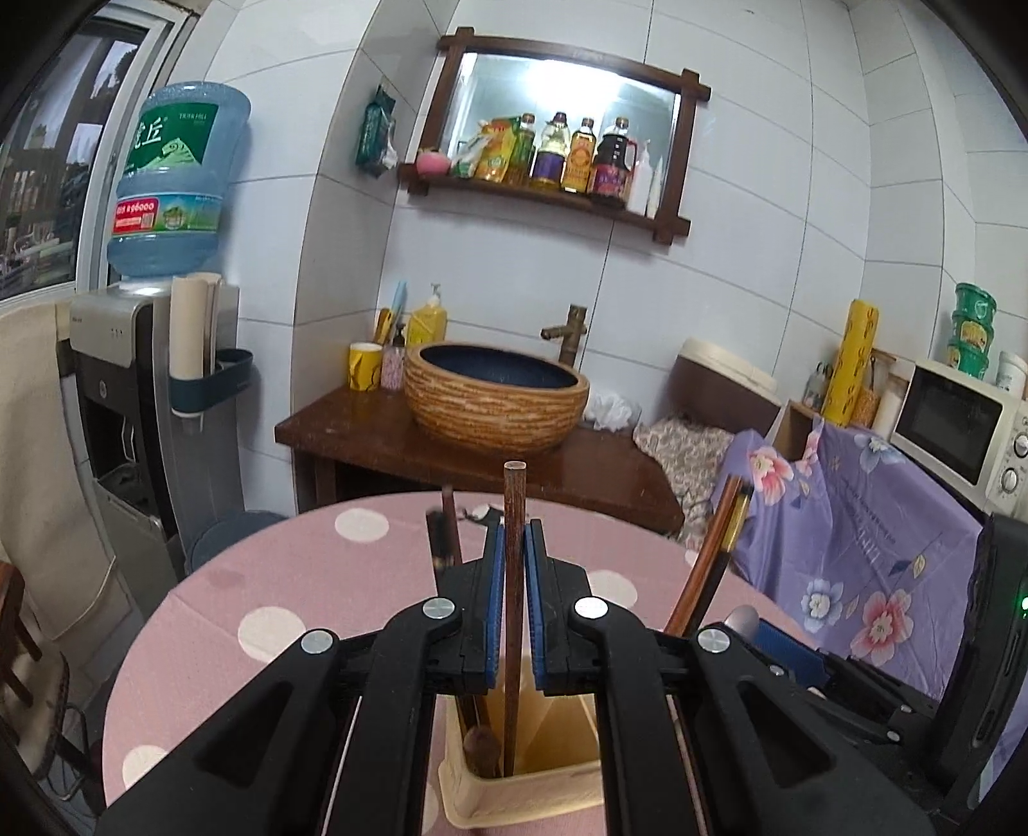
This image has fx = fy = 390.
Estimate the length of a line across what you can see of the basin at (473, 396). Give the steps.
Real size ≈ 33.5 cm
Opposite edges: (404, 382), (580, 416)
Apparent size = √((580 − 404)² + (416 − 382)²) = 179 px
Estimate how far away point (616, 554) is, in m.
0.516
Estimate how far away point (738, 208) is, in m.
0.841
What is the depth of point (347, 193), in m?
0.670
